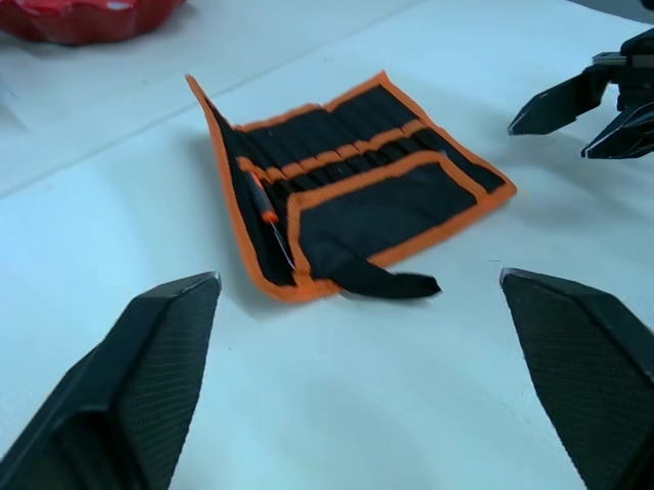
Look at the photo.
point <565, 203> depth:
11.4 in
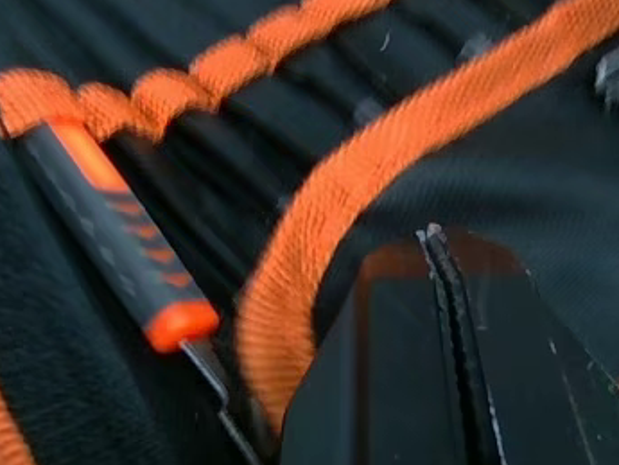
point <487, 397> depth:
2.4 in
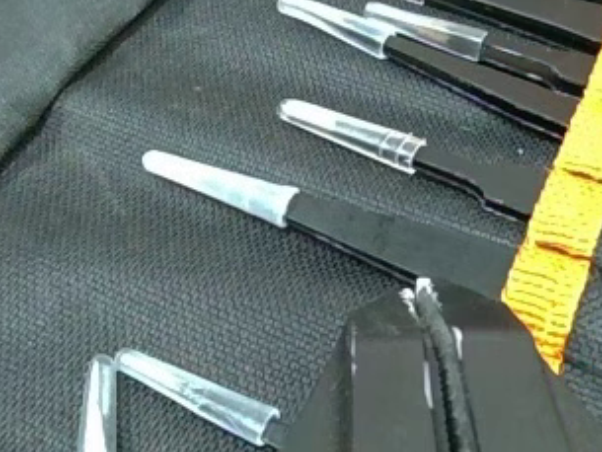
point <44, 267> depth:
4.7 in
